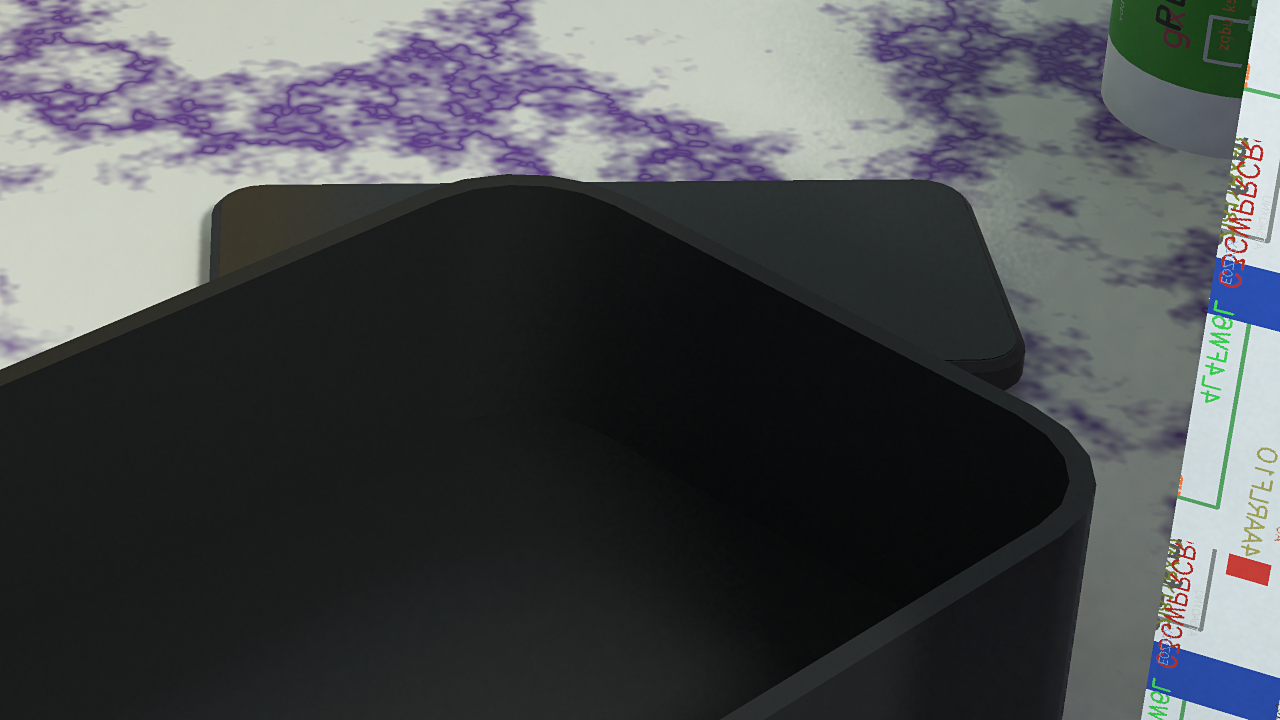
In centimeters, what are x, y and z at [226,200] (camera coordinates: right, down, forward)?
(-8.4, -3.2, 62.9)

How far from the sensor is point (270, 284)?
20.57 inches

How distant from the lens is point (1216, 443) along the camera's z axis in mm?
359

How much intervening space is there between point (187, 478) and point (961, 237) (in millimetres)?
181

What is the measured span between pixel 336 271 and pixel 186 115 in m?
0.16

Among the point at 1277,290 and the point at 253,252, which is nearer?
the point at 1277,290

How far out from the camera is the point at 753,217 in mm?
633

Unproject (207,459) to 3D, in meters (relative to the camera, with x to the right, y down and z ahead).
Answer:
(-0.074, 0.017, 0.529)

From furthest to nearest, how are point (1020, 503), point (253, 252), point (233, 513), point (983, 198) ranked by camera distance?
point (983, 198)
point (253, 252)
point (233, 513)
point (1020, 503)

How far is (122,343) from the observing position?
503mm

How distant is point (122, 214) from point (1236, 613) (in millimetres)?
329

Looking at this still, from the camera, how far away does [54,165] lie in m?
0.66

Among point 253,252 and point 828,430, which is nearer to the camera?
point 828,430

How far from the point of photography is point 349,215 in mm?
626

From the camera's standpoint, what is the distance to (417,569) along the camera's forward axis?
0.53 m

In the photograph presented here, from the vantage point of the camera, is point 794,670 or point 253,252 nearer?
point 794,670

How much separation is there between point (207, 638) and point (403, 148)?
0.18 meters

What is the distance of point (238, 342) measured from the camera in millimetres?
523

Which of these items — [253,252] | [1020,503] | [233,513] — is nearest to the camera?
[1020,503]

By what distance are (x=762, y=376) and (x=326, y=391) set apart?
77mm

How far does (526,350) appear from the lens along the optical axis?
1.866ft

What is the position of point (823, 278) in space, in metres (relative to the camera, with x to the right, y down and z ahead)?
(0.036, -0.016, 0.613)

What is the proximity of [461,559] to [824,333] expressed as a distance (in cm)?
7.5
